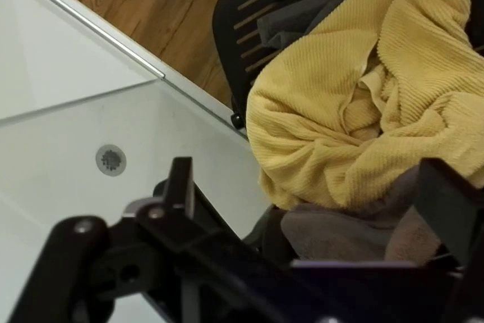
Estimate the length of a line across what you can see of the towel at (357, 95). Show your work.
True size ≈ 38.8 cm
Opposite edges: (248, 135), (476, 53)
Size in pixels = √((476 − 248)² + (135 − 53)²) = 242 px
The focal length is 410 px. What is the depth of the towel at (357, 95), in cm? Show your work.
Distance from the camera = focal length × true size ÷ size in pixels = 410 × 38.8 ÷ 242 = 65.7 cm
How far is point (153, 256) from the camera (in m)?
0.113
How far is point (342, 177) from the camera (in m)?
0.626
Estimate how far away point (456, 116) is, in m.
0.543
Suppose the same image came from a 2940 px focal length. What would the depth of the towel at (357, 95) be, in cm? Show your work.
Distance from the camera = focal length × true size ÷ size in pixels = 2940 × 38.8 ÷ 242 = 471.4 cm
